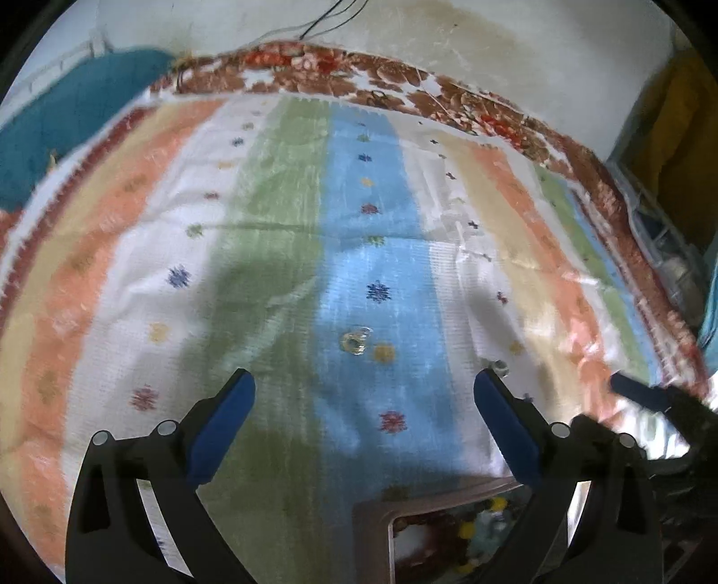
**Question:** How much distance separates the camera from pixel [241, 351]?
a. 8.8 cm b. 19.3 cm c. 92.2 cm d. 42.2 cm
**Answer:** b

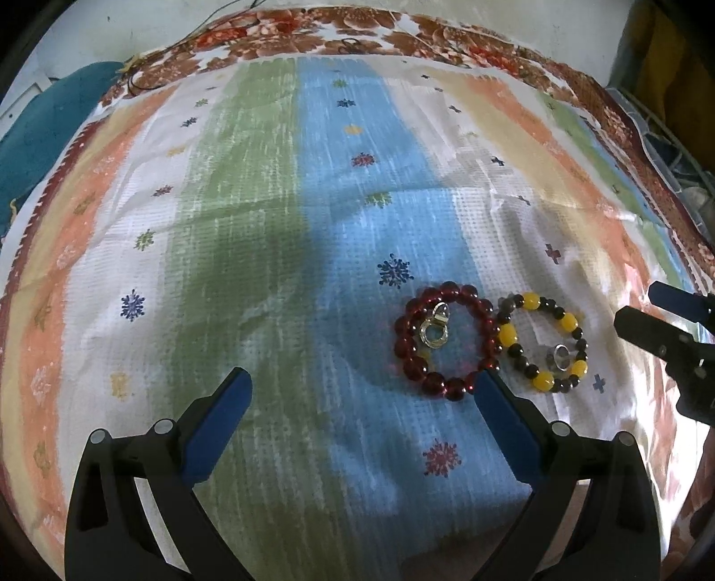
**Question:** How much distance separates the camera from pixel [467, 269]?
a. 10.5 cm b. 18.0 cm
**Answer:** b

